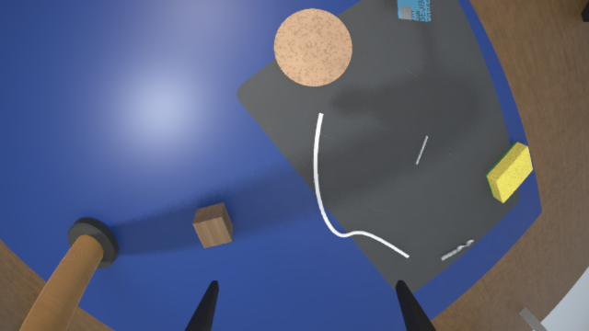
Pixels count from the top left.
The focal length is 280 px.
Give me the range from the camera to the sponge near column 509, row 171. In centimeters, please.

about 41.2 cm

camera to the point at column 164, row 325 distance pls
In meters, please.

about 0.457 m

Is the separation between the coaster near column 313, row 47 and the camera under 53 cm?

yes

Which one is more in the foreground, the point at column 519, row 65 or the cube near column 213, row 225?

the cube near column 213, row 225

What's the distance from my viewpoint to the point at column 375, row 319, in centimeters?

about 54.0 cm

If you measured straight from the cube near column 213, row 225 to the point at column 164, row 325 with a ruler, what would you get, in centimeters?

about 30.3 cm

